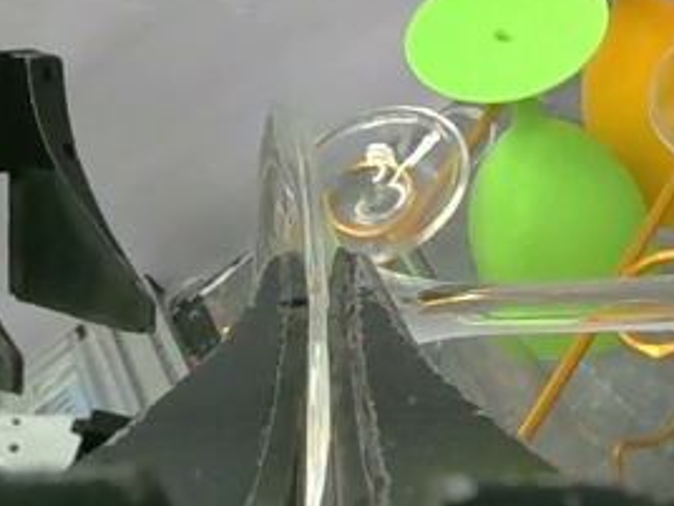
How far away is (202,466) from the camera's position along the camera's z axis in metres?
0.079

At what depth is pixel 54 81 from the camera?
439 mm

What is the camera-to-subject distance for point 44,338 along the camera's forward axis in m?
0.998

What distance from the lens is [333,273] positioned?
0.436 ft

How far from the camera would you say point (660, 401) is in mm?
670

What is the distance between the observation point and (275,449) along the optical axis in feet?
0.272

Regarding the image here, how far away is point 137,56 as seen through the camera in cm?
87.6

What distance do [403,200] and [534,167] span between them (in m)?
0.092

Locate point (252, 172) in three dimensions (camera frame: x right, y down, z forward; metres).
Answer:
(-0.076, -0.074, 0.979)

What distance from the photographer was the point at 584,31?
15.11 inches

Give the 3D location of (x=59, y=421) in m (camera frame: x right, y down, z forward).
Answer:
(-0.170, 0.101, 0.675)

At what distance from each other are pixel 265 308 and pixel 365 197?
0.857 ft

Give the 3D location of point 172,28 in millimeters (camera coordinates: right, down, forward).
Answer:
(-135, -184, 875)

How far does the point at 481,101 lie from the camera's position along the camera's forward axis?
38.2cm

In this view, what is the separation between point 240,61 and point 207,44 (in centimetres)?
3.5
